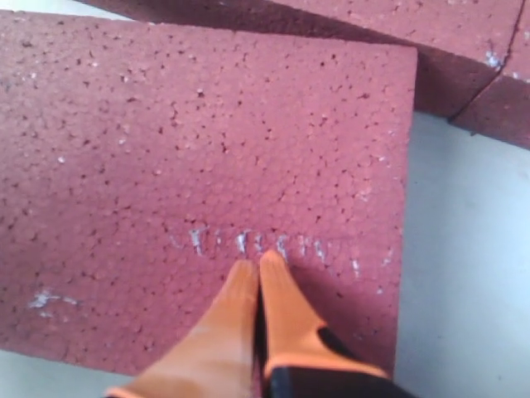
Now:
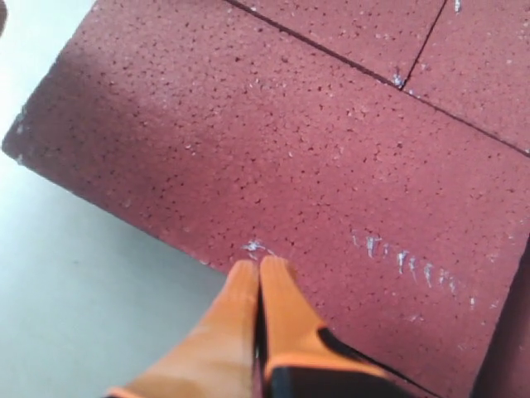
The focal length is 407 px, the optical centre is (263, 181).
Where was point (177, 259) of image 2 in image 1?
hidden
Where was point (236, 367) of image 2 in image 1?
on the gripper
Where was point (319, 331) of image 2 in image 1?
on the gripper
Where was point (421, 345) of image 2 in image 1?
out of view
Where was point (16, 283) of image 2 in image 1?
out of view
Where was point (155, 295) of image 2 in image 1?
hidden
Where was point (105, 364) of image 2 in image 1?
out of view
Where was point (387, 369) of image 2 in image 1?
out of view
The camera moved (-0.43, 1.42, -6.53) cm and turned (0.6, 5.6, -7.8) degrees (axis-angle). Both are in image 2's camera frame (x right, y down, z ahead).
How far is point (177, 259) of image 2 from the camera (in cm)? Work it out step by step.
Match in image 1: hidden, so can't triangulate
Depth ≈ 22.8 cm
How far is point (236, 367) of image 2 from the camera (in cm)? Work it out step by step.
Match in image 1: it moves with the camera, so can't triangulate
Depth ≈ 6.6 cm
